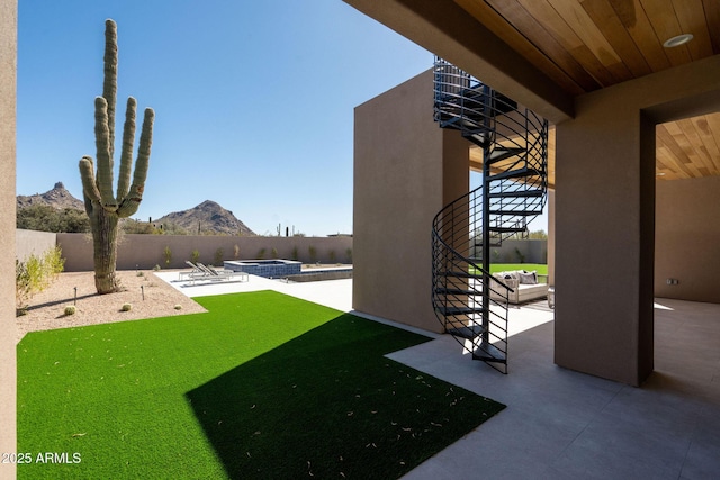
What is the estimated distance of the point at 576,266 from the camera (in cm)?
339

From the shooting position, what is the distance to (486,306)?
12.5 feet

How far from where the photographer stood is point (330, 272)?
13031 millimetres

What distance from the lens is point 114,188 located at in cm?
726

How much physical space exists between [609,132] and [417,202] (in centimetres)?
267

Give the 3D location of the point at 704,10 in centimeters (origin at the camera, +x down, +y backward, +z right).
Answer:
(-158, -204, 238)

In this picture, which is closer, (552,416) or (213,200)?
(552,416)

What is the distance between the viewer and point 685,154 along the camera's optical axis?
5453mm

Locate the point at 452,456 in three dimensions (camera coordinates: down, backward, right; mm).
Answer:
(1460, -1990, 624)

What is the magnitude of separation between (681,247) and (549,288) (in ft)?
10.5

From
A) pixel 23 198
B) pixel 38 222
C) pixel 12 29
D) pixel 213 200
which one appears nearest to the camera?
pixel 12 29

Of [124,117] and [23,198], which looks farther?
[23,198]

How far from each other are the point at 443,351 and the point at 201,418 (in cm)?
294

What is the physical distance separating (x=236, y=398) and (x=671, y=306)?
362 inches

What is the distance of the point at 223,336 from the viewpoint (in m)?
4.59

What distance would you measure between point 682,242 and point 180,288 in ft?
45.1

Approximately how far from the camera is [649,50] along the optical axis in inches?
98.7

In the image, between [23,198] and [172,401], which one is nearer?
[172,401]

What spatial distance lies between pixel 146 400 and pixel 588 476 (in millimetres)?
3441

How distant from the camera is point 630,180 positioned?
3.04m

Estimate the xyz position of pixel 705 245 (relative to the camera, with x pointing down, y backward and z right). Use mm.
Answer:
(135, -7121, 8321)

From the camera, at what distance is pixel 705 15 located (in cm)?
209

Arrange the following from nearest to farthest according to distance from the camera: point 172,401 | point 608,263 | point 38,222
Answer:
point 172,401 < point 608,263 < point 38,222
